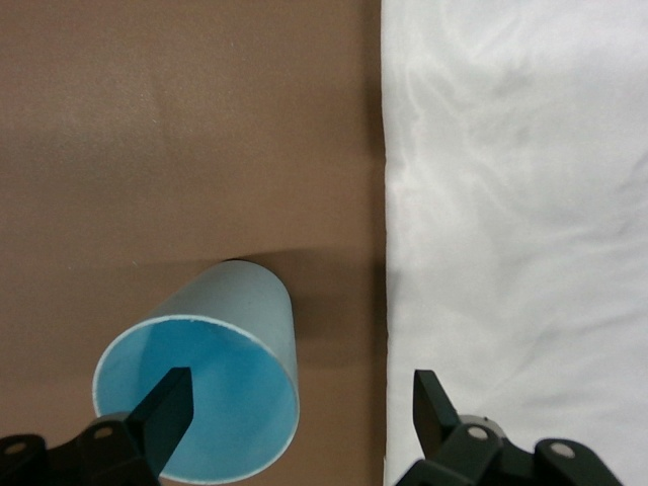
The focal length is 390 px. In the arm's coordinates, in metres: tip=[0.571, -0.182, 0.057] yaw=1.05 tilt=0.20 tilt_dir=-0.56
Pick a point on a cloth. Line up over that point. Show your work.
Cloth: pixel (516, 100)
Spot straight below the gripper: (302, 395)
Error right in the image ≈ 0.099 m
Error up in the image ≈ 0.118 m
Image right, in the arm's axes = (cos(yaw), sin(yaw)) = (cos(1.05), sin(1.05)) = (0.498, 0.867)
Image up, in the arm's axes = (-sin(yaw), cos(yaw)) = (-0.867, 0.498)
Move = error right * image right + error up * image up = 0.099 * (0.498, 0.867) + 0.118 * (-0.867, 0.498) = (-0.053, 0.145) m
New position = tip + move = (0.571, -0.182) + (-0.053, 0.145) = (0.518, -0.037) m
Length of the move = sqrt((-0.053)^2 + 0.145^2) = 0.154 m
Already lined up (within 0.02 m)? 0.154 >= 0.02, so no
